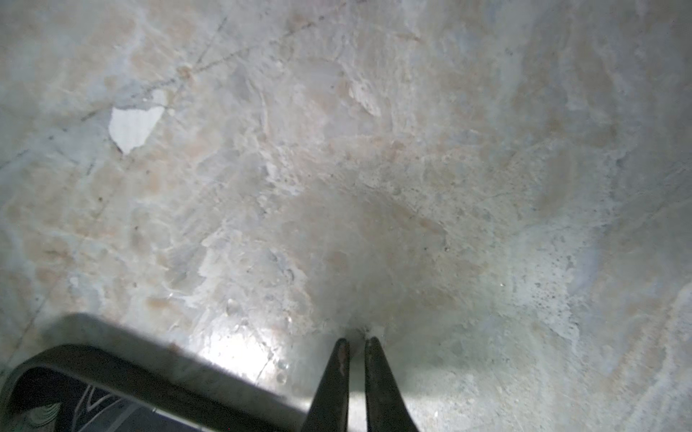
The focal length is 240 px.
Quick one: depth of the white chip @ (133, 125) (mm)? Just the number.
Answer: 88
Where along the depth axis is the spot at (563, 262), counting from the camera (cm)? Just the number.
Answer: 9.8
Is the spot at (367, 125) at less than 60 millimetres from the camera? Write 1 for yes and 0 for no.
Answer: 0
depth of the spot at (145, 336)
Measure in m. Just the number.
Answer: 0.094
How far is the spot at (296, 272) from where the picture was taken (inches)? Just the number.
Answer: 3.7
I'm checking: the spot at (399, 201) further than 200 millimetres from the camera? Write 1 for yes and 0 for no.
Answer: 0
